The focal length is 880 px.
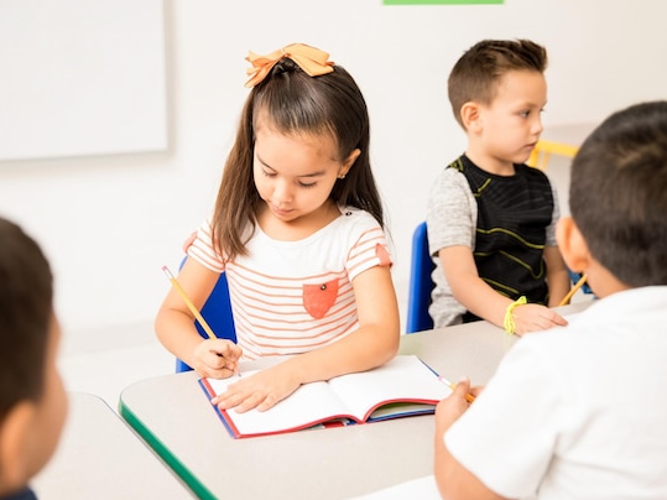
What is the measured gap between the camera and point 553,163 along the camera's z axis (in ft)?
12.6

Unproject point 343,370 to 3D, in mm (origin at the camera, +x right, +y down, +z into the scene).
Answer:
(15, 184, 1335)

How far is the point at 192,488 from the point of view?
109cm

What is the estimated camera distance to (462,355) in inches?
57.7

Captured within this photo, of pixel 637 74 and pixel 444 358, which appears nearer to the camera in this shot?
pixel 444 358

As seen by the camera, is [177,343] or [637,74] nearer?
[177,343]

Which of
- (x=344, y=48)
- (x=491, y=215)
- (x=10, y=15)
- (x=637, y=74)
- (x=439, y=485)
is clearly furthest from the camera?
(x=637, y=74)

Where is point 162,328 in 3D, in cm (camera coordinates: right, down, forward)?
(-29, 14, 151)

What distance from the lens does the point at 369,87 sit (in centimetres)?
318

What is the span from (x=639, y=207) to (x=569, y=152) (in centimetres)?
246

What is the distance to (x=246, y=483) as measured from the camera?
1055 millimetres

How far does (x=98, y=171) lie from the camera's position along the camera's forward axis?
2.81 meters

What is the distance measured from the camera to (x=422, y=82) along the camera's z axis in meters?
3.29

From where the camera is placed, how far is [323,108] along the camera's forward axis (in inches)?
56.8

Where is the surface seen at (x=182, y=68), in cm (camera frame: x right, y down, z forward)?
(-49, -59, 283)

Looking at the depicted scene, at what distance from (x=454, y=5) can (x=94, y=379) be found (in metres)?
1.85

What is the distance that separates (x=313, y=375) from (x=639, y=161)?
633mm

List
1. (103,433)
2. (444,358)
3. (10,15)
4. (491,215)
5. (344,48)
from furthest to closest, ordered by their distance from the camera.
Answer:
(344,48) → (10,15) → (491,215) → (444,358) → (103,433)

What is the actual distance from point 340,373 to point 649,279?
0.58m

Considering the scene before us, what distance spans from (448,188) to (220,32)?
1.24 m

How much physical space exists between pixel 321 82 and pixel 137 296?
1714 mm

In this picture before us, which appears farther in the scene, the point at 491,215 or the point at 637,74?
the point at 637,74

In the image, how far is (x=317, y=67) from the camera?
1.46m
